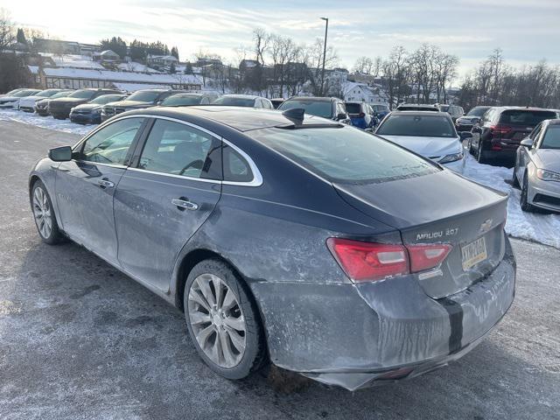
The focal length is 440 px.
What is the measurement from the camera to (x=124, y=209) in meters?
3.37

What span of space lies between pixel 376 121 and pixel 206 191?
22.5 meters

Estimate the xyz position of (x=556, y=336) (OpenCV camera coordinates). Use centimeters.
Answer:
(209, 95, 335)

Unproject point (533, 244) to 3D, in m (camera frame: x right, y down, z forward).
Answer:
(3.16, 0.43, 5.53)

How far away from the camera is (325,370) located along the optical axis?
2250 millimetres

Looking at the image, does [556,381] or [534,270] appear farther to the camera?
[534,270]

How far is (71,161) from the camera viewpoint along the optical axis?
4.24m

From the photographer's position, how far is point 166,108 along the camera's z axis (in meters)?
3.57

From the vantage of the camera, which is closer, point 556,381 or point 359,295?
point 359,295

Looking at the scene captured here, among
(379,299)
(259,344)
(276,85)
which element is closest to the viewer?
(379,299)

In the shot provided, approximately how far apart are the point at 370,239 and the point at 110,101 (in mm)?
23268

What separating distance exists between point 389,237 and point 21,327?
2.77m

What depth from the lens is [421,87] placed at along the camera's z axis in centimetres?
7669

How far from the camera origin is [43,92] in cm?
3108

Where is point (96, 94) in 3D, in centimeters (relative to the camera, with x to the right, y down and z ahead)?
(-1076, -680, 2602)

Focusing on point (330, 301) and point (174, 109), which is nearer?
point (330, 301)

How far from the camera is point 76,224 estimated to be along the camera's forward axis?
13.5ft

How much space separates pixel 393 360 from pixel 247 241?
0.97 metres

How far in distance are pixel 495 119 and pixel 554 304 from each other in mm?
8630

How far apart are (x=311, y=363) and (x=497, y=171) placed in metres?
10.0

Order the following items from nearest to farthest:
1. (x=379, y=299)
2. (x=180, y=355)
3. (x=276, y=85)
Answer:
(x=379, y=299) → (x=180, y=355) → (x=276, y=85)

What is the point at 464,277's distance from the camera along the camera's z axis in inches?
94.7

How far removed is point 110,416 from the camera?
95.3 inches
